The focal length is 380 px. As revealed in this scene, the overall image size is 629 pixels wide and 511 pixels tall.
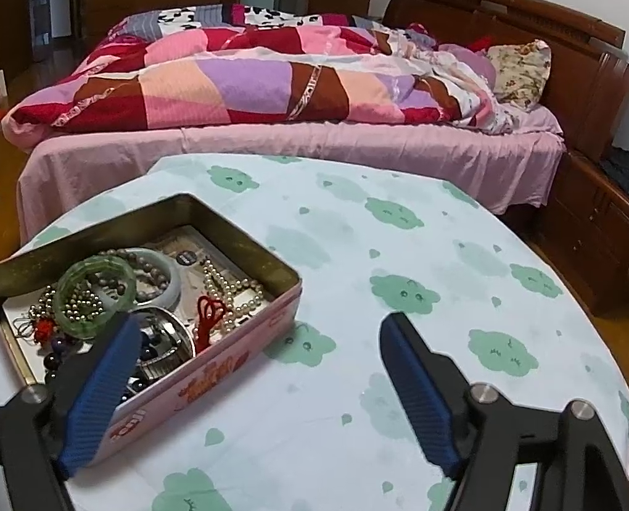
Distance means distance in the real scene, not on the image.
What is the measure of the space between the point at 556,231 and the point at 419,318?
4.828ft

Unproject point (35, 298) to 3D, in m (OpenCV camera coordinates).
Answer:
(-0.217, 0.040, 0.238)

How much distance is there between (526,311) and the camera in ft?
1.09

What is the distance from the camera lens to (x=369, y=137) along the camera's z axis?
1.02 meters

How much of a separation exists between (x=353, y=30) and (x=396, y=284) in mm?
1334

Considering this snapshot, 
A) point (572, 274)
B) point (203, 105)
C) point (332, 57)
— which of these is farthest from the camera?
point (572, 274)

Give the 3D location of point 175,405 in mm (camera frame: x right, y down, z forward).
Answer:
(-81, 94, 208)

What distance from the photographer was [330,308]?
313 millimetres

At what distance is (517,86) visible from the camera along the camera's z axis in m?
1.39

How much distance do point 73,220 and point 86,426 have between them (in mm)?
324

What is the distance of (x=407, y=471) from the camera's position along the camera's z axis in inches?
8.39

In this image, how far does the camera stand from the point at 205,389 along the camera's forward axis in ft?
0.75

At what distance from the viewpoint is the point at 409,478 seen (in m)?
0.21

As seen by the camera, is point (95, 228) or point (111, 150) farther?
point (111, 150)

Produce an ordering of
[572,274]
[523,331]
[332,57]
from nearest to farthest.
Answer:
1. [523,331]
2. [332,57]
3. [572,274]

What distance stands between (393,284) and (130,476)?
264 mm

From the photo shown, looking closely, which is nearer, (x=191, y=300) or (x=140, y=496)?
(x=140, y=496)

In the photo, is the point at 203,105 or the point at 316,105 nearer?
the point at 203,105

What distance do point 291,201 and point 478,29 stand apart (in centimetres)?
204.9

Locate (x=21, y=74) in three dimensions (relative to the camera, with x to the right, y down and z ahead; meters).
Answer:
(-2.805, -1.723, 2.533)

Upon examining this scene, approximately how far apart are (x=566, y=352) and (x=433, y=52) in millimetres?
1500

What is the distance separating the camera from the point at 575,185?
1.28 meters

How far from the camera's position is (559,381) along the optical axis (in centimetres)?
27.0
